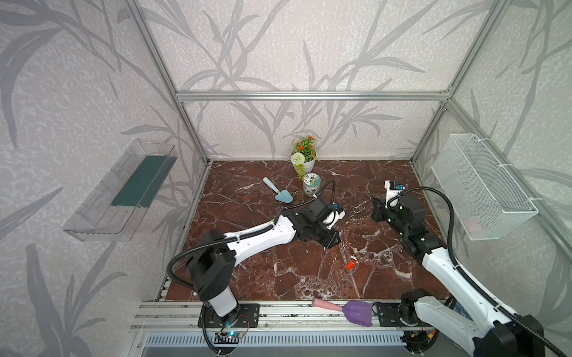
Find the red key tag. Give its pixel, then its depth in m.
(352, 264), 0.868 m
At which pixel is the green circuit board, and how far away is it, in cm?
(225, 335), 71.8 cm
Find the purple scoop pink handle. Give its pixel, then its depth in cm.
(359, 312), 75.1 cm
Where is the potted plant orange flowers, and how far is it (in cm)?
(303, 156), 104.4 cm
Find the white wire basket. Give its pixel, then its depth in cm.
(483, 207), 79.1 cm
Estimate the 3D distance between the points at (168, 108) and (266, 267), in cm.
79.5
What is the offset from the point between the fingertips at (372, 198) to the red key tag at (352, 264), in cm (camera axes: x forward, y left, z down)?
5.2, 6.3, 26.4
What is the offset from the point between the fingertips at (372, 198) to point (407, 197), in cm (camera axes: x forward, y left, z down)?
-18.1, -4.4, -2.1
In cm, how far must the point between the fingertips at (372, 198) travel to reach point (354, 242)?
22.7
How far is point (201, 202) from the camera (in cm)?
105.9
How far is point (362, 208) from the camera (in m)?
0.83
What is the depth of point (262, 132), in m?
1.15
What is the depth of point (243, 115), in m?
1.07
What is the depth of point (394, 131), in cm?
116.0
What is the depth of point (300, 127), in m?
1.14
